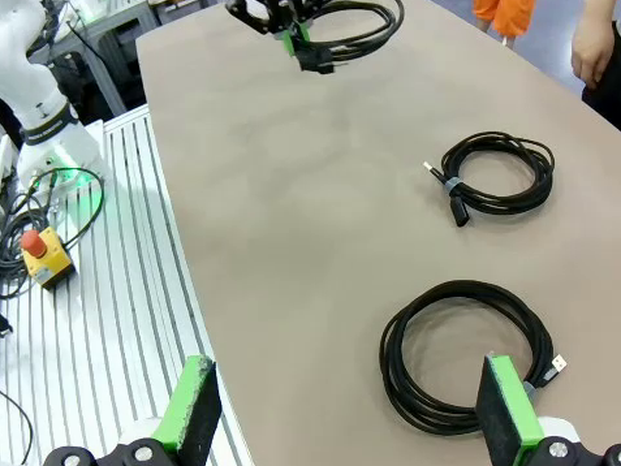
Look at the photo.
1. I want to know how far point column 365, row 189 is from the camera. Give it in inches. Reply in plain English.
Point column 365, row 189 lies at roughly 22.1 inches from the camera.
2. i need the depth for the larger coil at column 468, row 354
Give it in inches. Reply in plain English.
In this image, the depth of the larger coil at column 468, row 354 is roughly 16.0 inches.
3. Distance of point column 353, row 285 from the lens, in inches? Reply in plain English.
Looking through the camera, point column 353, row 285 is about 18.9 inches away.
4. Point column 12, row 342 vs point column 414, row 311, which is nearer the lens? Reply in plain English.
Between point column 12, row 342 and point column 414, row 311, the one more in the foreground is point column 414, row 311.
